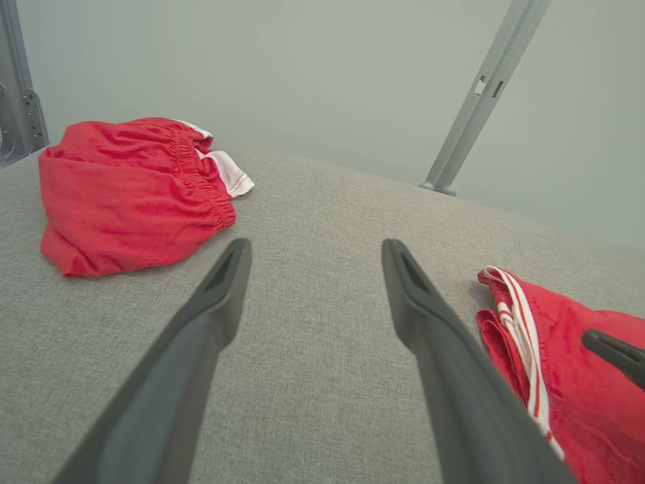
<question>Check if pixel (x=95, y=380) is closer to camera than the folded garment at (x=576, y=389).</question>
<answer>yes</answer>
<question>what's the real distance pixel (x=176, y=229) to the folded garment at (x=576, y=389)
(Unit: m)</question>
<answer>0.299 metres</answer>
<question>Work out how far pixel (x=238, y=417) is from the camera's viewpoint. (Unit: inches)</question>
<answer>7.1 inches</answer>
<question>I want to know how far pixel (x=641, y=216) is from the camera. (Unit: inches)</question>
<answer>34.4 inches</answer>
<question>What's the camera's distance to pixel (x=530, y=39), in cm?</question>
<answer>61.5 centimetres</answer>
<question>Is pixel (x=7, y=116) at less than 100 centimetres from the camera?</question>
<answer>yes</answer>
